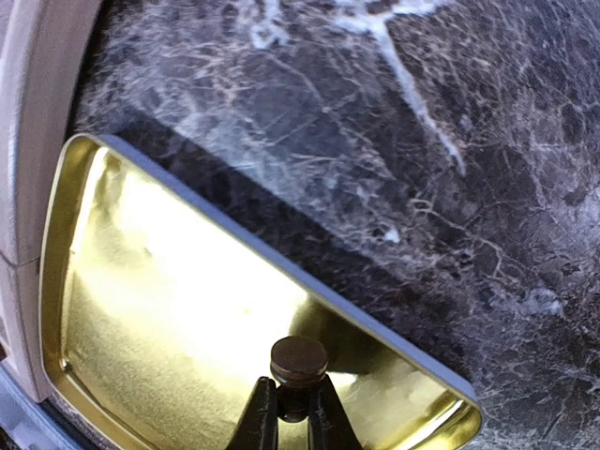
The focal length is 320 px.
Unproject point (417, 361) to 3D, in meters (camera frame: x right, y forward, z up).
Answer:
(0.038, 0.085, -0.041)

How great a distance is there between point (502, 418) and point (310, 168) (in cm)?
11.9

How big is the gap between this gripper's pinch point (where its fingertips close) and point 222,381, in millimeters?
38

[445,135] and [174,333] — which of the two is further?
[174,333]

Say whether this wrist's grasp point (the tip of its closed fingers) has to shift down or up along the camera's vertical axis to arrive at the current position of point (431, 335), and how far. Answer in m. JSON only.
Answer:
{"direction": "up", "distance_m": 0.018}

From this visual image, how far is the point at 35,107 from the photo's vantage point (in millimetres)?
83

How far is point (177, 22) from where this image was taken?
8.4cm

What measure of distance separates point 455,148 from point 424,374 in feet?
0.23

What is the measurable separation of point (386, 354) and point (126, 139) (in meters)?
0.12

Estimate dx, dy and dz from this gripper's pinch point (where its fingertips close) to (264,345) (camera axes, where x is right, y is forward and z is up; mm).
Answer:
(-10, 12, 11)

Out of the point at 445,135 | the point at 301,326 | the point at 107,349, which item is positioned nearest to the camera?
the point at 445,135

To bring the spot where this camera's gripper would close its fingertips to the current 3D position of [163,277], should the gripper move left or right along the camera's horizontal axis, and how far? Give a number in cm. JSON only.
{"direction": "left", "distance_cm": 4.7}

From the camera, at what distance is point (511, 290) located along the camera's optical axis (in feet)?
0.26

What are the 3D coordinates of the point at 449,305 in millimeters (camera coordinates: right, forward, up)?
(47, 86, -24)

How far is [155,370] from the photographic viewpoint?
0.13m

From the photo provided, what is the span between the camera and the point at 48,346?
0.14m

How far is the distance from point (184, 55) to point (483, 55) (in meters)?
0.09

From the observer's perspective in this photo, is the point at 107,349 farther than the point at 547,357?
Yes

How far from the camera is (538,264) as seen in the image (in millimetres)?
75

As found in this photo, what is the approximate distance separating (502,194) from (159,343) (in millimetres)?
135

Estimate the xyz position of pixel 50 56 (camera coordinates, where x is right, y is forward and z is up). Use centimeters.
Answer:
(-8.1, 7.7, 5.7)

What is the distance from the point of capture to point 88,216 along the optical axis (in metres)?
0.11

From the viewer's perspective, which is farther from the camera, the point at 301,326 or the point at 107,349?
the point at 107,349

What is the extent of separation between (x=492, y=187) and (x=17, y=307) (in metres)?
0.20

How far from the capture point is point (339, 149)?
8.3cm

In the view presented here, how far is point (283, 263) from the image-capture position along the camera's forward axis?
9.2cm

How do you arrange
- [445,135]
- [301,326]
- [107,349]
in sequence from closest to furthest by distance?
[445,135], [301,326], [107,349]
